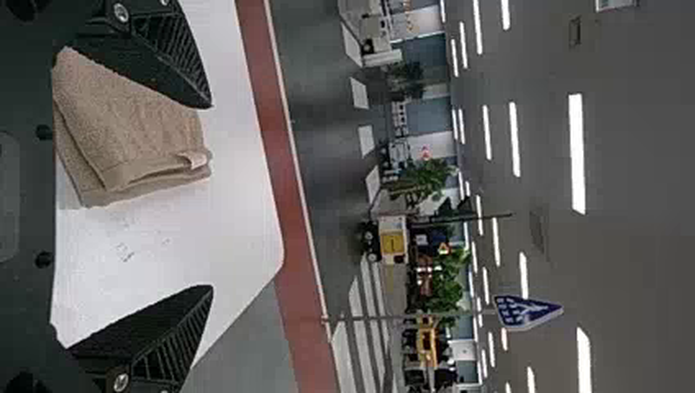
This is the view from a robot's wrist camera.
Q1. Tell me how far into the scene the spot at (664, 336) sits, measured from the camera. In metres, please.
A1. 2.70

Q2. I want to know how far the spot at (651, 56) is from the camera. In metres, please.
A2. 2.45

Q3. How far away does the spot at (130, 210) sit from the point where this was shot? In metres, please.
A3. 0.32

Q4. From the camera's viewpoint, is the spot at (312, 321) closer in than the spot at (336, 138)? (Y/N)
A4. Y

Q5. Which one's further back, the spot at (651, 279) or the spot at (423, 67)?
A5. spot at (423, 67)

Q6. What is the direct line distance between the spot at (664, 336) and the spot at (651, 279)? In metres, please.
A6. 0.43

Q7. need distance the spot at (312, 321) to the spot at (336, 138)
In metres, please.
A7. 2.66

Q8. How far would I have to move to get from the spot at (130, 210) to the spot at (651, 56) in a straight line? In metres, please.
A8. 3.26

